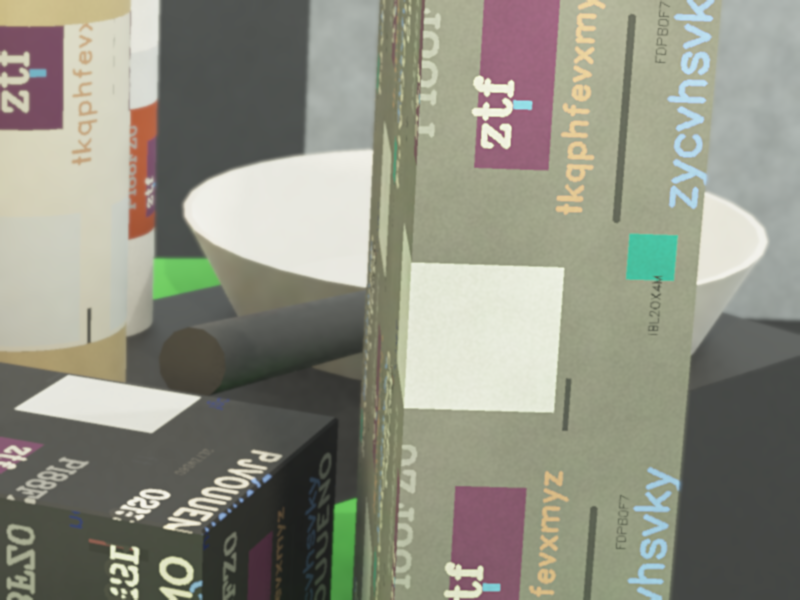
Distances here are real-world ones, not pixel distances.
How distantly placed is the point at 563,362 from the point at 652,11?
7.3 cm

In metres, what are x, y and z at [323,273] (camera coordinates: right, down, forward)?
(-0.033, -0.012, 1.014)

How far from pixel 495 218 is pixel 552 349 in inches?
1.18

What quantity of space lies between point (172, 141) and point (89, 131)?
6.508 ft

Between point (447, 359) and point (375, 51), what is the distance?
3.633 metres

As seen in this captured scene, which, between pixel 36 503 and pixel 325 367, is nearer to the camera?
pixel 36 503

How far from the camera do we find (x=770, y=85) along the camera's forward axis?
13.533ft

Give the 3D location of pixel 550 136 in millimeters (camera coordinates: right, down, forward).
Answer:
(30, -32, 457)

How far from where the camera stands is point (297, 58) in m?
2.735

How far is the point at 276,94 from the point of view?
2743 millimetres

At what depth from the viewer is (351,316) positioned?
80.1 centimetres

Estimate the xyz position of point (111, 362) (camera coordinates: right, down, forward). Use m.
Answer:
(-0.100, 0.022, 0.802)

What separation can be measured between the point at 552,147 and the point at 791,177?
148.97 inches

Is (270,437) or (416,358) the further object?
(270,437)

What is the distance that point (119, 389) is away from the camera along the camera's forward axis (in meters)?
0.669

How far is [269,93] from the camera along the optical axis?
8.994ft

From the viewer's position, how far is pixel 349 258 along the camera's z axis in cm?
103.9

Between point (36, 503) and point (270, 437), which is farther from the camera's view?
point (270, 437)

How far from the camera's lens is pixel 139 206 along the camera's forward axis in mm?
917

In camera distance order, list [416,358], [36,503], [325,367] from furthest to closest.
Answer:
[325,367] → [36,503] → [416,358]

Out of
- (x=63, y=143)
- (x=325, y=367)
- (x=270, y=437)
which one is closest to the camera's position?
(x=270, y=437)

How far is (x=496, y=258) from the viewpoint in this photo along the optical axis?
46.4 cm

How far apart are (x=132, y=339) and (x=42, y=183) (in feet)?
0.563
